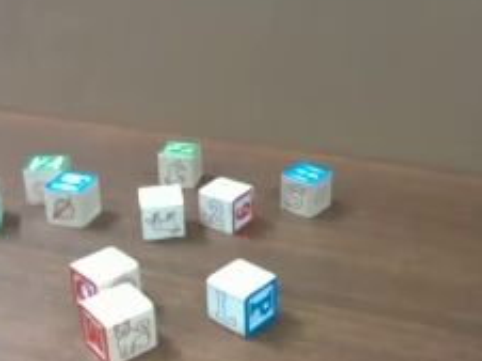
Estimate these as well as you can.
I'd like to know the width of the blue-faced cube at pixel [244, 287]. Use a full sentence. Width-wise, the blue-faced cube at pixel [244, 287] comes in at 4.5 cm.
